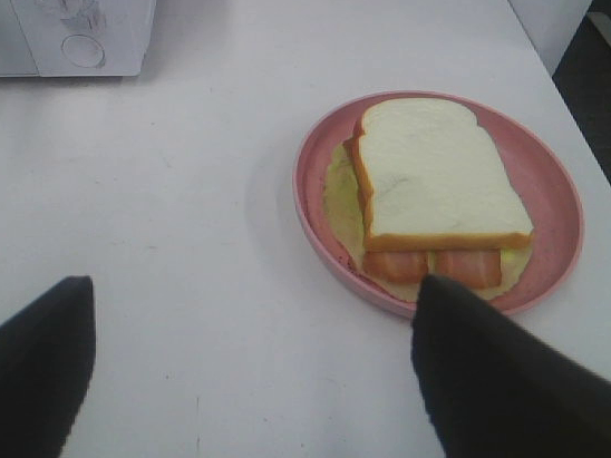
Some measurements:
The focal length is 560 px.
fingertip-to-round pink dish at column 309, row 194 distance:
0.312m
the sandwich at column 434, row 175 sideways correction:
0.131m to the right
the sandwich at column 434, row 175 z-depth:
0.394m
